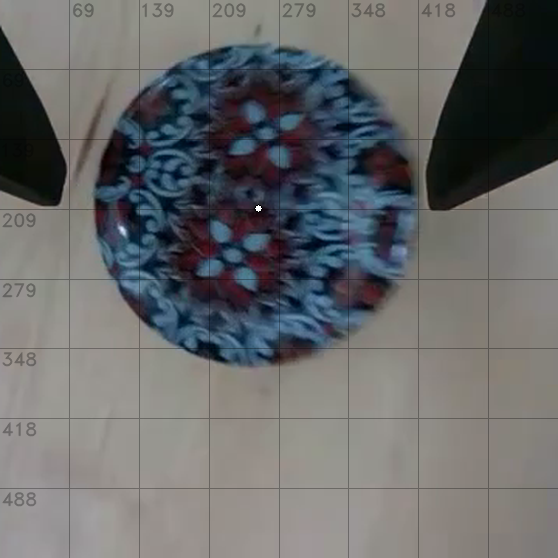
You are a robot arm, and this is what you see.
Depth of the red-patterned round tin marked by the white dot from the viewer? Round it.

From the viewpoint of this photo, the red-patterned round tin marked by the white dot is 9 cm away.

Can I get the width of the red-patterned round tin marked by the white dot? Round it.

For the red-patterned round tin marked by the white dot, the width is 6 cm.

